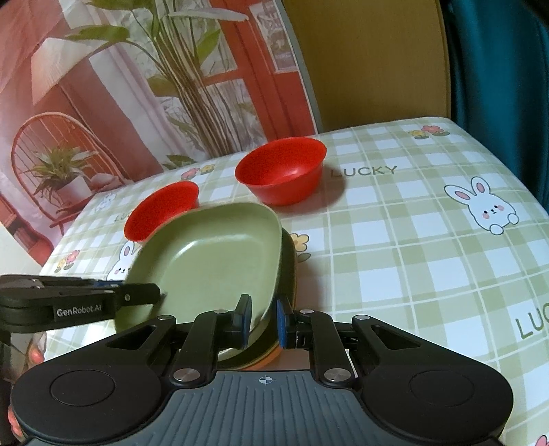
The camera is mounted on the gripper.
[request] does the surface at column 385, row 127 sit closer to the lens than the surface at column 85, row 191 does
[reply] Yep.
[request] farther from camera: the surface at column 194, row 349 or the surface at column 377, row 185? Tell me briefly.
[reply] It would be the surface at column 377, row 185.
[request] Give the depth of the surface at column 443, row 312 relative to the camera. Answer in cm. Tell me briefly.
[reply] It's roughly 16.1 cm from the lens.
[request] What's the distance from my viewpoint to the surface at column 368, row 50? Answer in cm. Tell me briefly.
[reply] Depth: 36.4 cm.
[request] How far from the camera would you say the surface at column 225, row 41 is? Answer in cm. Tell me briefly.
[reply] I'd estimate 36.6 cm.
[request] Taking depth into account, what's the distance between the surface at column 377, row 185 and the surface at column 85, row 191? Answer in cm. Tell me briefly.
[reply] The distance is about 79.3 cm.
